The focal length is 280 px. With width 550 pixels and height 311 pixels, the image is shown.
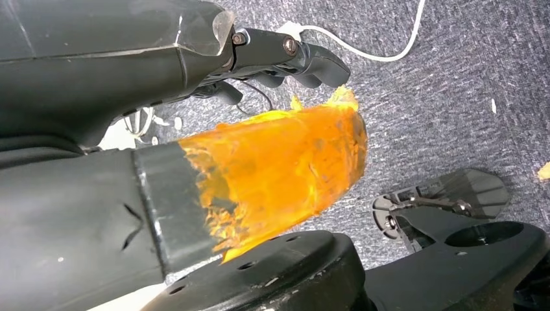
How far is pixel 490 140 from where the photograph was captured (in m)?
0.439

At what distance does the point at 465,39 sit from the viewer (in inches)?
17.66

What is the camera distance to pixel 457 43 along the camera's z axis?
0.455 m

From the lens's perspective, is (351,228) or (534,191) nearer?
(534,191)

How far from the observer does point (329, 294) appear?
0.307 feet

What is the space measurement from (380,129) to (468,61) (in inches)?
6.92

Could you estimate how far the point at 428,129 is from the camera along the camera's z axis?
0.492 meters

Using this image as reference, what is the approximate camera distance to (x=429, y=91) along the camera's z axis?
0.485 m

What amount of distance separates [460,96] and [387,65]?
0.134m

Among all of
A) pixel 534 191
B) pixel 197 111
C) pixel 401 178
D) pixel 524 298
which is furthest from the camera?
pixel 197 111

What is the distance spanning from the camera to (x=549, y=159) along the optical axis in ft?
1.314

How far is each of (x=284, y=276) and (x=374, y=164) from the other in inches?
19.66

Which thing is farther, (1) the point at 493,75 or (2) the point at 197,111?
(2) the point at 197,111

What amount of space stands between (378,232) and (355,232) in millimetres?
49

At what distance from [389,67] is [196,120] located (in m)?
0.557

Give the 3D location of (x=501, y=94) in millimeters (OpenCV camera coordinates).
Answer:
(348, -98, 427)

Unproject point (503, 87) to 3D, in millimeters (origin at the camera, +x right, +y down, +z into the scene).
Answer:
(350, -107, 425)

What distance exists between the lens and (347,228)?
603mm

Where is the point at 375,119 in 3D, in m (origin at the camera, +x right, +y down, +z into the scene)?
(0.196, -0.074, 0.544)

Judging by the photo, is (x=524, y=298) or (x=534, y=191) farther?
(x=534, y=191)

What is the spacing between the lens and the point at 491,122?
437mm

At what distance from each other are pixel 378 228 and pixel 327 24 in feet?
1.409

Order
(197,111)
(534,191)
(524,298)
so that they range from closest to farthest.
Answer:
1. (524,298)
2. (534,191)
3. (197,111)
